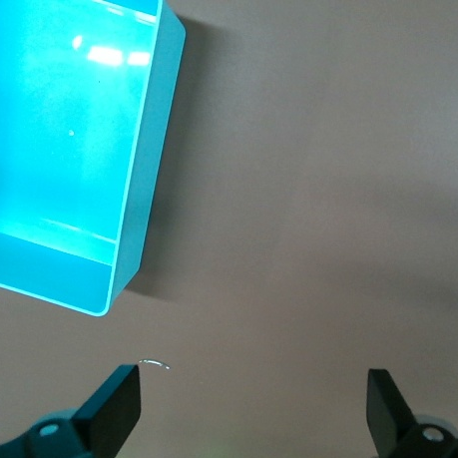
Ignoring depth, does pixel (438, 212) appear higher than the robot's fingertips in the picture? yes
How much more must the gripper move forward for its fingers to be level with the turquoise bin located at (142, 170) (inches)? 9.9 inches
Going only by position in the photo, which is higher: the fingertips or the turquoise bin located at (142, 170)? the turquoise bin located at (142, 170)
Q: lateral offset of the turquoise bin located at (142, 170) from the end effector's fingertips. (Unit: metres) 0.133 metres left
